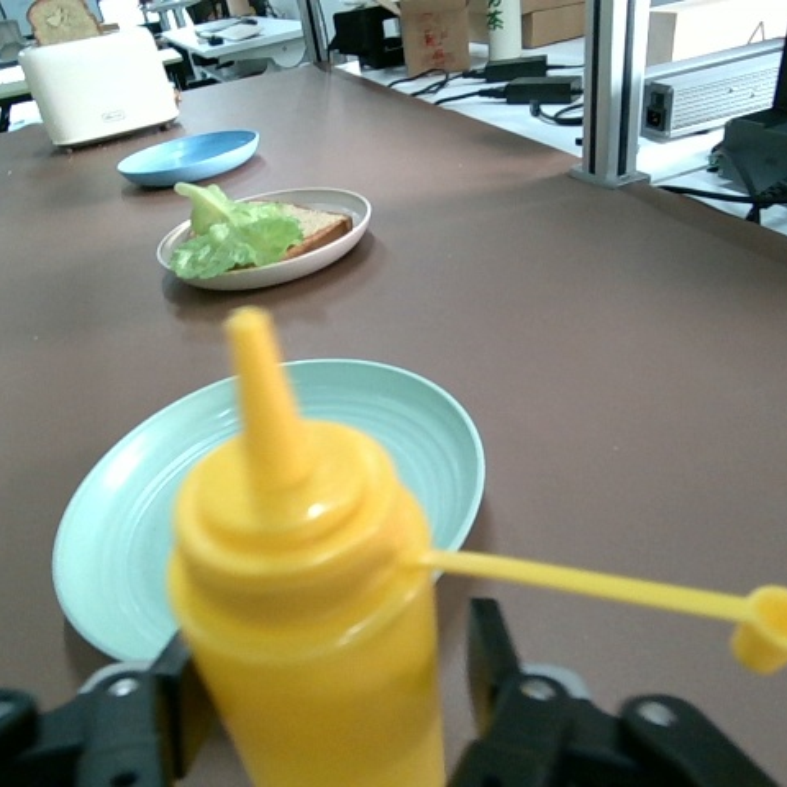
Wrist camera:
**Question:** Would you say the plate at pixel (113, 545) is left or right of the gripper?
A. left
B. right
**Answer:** A

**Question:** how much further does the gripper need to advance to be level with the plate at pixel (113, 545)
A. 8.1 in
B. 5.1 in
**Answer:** B

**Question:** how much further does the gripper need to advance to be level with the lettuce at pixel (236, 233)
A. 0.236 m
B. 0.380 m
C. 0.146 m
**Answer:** B

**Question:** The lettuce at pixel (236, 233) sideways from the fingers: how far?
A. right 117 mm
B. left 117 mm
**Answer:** B

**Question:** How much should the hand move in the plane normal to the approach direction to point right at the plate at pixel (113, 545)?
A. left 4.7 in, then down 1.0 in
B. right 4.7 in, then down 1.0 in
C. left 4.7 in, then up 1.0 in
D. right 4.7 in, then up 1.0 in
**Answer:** A

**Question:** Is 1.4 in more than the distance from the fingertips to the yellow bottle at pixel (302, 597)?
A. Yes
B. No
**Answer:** B

